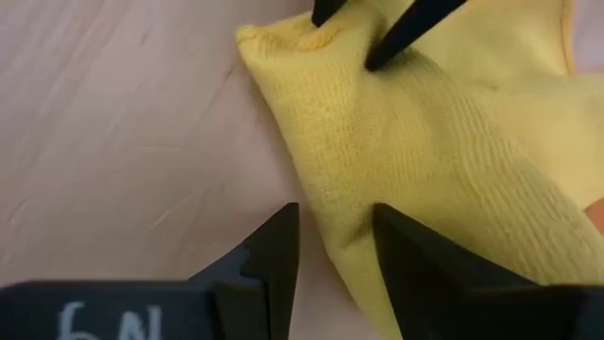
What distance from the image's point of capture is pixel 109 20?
3.69 inches

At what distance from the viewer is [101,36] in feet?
0.30

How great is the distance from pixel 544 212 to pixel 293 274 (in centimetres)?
7.6

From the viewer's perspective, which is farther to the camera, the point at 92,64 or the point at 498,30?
the point at 498,30

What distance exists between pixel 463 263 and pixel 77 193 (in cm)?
10.4

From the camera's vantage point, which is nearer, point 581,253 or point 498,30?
point 581,253

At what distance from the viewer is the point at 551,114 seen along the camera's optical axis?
13.1 cm

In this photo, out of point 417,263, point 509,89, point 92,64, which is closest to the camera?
point 417,263

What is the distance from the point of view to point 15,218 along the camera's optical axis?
0.08m

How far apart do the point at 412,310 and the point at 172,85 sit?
9.6 cm

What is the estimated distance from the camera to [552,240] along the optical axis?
0.09m

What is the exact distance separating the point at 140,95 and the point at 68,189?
34 mm

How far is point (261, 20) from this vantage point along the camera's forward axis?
11.1 cm

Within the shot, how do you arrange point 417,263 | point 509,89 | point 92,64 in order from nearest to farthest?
point 417,263 < point 92,64 < point 509,89

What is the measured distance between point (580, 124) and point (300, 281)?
141 millimetres

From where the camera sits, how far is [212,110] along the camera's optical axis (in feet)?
0.34

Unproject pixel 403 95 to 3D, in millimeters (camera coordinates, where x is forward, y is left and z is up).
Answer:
(114, -37, 28)

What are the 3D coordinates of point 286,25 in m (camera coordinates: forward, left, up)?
(0.112, 0.006, 0.053)

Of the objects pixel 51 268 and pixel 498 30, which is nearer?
pixel 51 268

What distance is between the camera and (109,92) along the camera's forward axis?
93mm

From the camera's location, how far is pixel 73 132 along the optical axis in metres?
0.09

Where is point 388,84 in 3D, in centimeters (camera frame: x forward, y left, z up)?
(11.4, -3.2, 3.2)

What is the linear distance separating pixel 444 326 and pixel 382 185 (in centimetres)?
5.7
